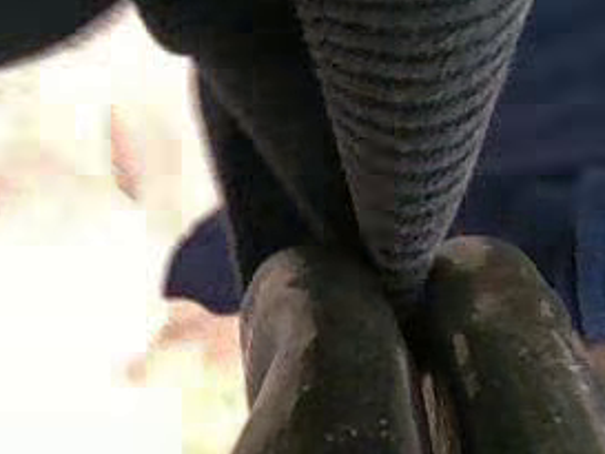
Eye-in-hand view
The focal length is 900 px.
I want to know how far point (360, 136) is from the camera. 0.074 metres
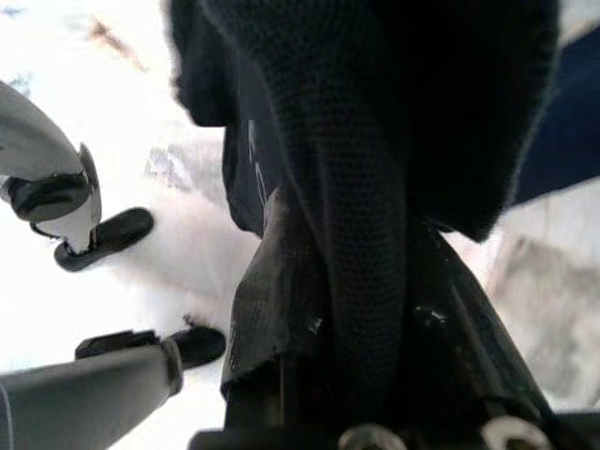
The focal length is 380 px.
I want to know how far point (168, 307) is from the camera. 0.692 metres
